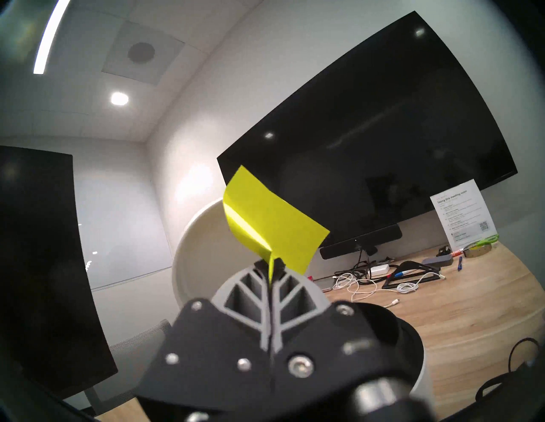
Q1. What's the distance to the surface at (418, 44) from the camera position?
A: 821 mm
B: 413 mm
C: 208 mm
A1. A

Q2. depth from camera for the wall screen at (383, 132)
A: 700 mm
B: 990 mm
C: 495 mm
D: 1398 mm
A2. B

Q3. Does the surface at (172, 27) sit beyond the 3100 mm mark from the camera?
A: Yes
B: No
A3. B

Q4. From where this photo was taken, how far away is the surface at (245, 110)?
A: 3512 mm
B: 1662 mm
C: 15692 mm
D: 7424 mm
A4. B

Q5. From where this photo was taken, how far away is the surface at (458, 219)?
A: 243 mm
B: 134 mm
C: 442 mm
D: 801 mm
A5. D

